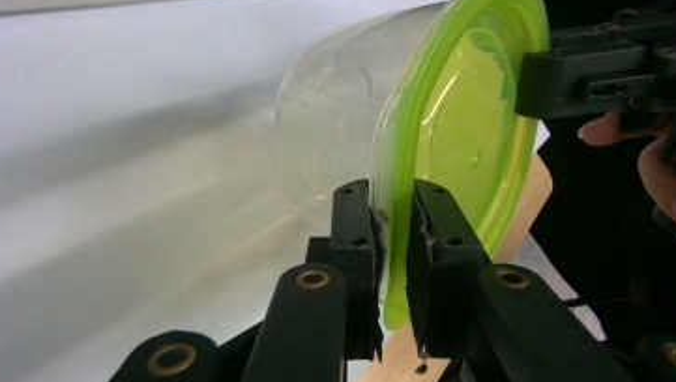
1. Distance, the point at (160, 135) to the green lid seen at (463, 135)? Answer in a sentence.
A string stretched from the point at (160, 135) to the green lid seen at (463, 135) would measure 141 millimeters.
2. Distance of the point at (19, 2) relative to the point at (529, 17)? Answer in a sentence.
The segment joining the point at (529, 17) and the point at (19, 2) has a length of 211 millimeters.
3. How far is the green lid seen at (463, 135) from me, looking through this camera? Answer in a sentence.
The green lid seen at (463, 135) appears at a camera distance of 154 millimeters.
4. Please tell me the depth of the point at (221, 332) as seen from the camera. Answer in a sentence.
The distance between the camera and the point at (221, 332) comes out to 178 millimeters.
5. How far away does the point at (208, 137) sit from the point where this was shot? Answer in a sentence.
From the look of it, the point at (208, 137) is 214 millimeters from the camera.
